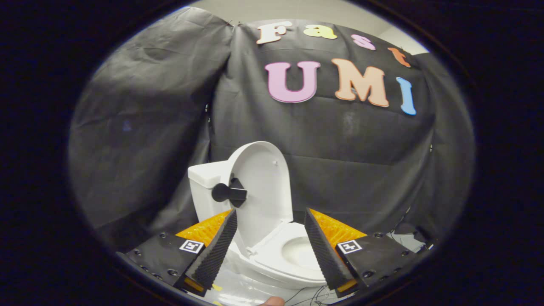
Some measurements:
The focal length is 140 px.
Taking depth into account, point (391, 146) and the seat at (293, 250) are 33.7 inches apart.
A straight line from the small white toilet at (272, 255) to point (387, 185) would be 32.5 inches long.
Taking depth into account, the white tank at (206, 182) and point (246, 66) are 36.1 inches apart.
